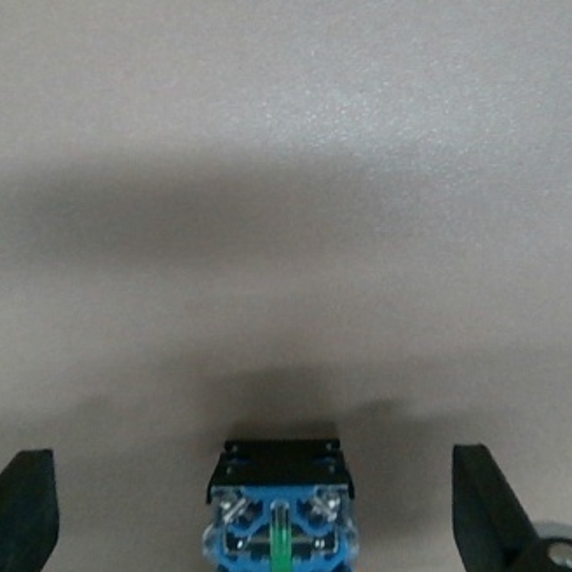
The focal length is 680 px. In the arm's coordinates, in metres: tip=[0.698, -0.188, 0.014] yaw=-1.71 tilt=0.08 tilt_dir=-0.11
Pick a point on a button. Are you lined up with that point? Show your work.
Button: pixel (281, 534)
Going straight down, the gripper lands at: (256, 443)
Offset right in the picture ~ 0.006 m
Offset up in the picture ~ -0.016 m
Picture right, in the arm's axes = (cos(yaw), sin(yaw)) = (cos(-1.71), sin(-1.71)) = (-0.139, -0.990)
Picture up, in the arm's axes = (-sin(yaw), cos(yaw)) = (0.990, -0.139)
Move = offset right * picture right + offset up * picture up = 0.006 * (-0.139, -0.990) + (-0.016) * (0.990, -0.139) = (-0.017, -0.004) m
Goal = tip + move = (0.698, -0.188) + (-0.017, -0.004) = (0.681, -0.192) m
Distance to move = sqrt((-0.017)**2 + (-0.004)**2) = 0.017 m
Lined up (within 0.02 m)? 0.017 < 0.02, so yes
